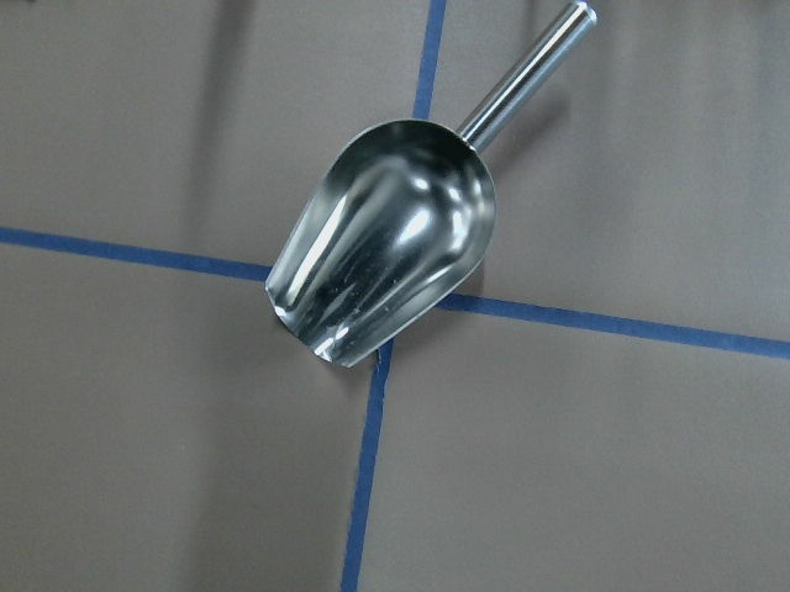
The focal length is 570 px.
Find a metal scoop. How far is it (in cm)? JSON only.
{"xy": [396, 225], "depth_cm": 32.2}
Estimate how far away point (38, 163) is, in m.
0.360
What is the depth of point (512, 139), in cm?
34.9
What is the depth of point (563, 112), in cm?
34.8
